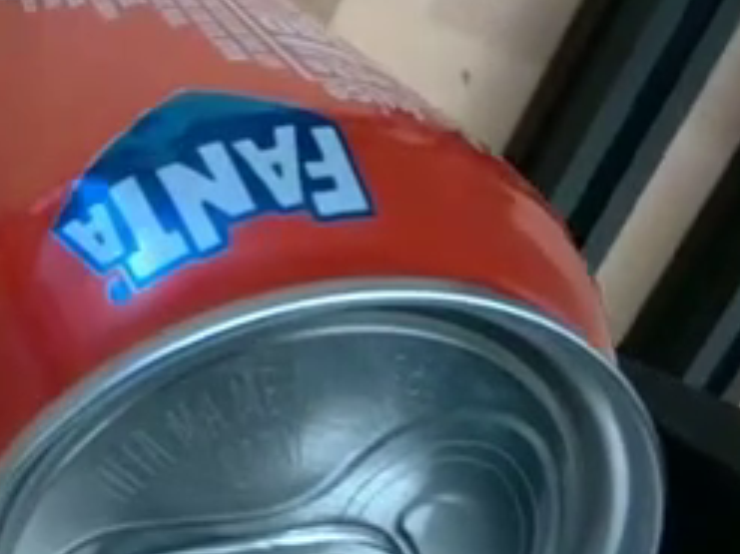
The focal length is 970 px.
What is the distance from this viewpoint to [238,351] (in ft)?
0.207

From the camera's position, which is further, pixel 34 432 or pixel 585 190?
pixel 585 190

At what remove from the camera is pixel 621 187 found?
8.45 inches

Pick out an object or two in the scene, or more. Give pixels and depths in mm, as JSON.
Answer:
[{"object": "orange Fanta can", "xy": [229, 423], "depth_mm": 66}]

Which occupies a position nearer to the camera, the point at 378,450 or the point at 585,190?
the point at 378,450

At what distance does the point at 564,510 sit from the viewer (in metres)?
0.082

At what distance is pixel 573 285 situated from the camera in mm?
76

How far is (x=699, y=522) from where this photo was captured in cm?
8.3

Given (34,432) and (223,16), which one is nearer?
(34,432)

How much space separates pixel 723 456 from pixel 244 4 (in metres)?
0.058

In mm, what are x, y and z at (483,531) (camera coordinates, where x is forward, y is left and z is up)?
(81, -8, -20)

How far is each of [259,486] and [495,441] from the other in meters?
0.018

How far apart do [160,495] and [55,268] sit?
18 mm

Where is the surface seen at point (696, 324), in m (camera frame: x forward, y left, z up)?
(0.241, -0.071, -0.010)

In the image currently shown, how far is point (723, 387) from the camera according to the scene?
0.816 feet

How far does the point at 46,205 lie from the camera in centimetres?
6.5

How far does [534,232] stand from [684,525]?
27 mm

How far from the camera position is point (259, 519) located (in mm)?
72
